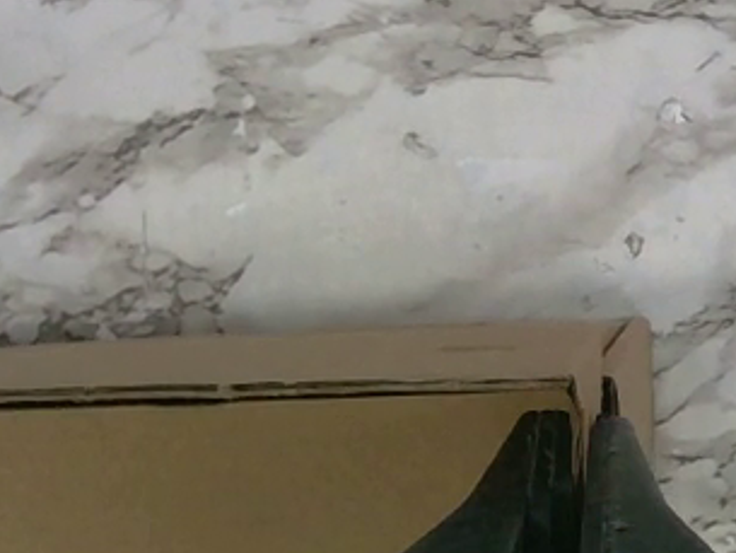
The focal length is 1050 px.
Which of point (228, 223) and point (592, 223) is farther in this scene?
point (228, 223)

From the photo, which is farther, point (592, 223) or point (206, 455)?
point (592, 223)

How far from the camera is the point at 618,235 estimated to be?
341 millimetres

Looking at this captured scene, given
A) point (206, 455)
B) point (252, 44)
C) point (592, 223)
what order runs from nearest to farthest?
point (206, 455)
point (592, 223)
point (252, 44)

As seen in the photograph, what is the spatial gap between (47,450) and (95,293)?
206 millimetres

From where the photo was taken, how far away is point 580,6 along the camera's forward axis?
342 millimetres

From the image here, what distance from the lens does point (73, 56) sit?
0.392 m

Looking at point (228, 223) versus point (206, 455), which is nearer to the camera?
point (206, 455)

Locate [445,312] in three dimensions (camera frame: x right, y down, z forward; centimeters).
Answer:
(2.7, 1.2, 35.9)

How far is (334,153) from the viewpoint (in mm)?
367

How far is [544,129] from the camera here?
1.139 feet

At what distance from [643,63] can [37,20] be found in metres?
0.207

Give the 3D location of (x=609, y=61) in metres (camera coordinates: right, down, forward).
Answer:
(0.080, -0.071, 0.340)

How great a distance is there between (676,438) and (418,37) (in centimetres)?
16.0

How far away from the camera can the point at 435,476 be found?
0.171 meters

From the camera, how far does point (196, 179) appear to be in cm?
38.1

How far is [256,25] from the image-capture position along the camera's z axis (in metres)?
0.373

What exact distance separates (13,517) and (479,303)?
0.620ft

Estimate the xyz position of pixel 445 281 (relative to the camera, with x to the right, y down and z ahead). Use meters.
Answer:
(0.027, 0.002, 0.358)

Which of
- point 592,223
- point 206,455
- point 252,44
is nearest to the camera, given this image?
point 206,455

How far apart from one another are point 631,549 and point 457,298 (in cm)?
26.9

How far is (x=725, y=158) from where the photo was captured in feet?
1.084

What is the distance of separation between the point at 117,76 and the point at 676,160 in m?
0.193
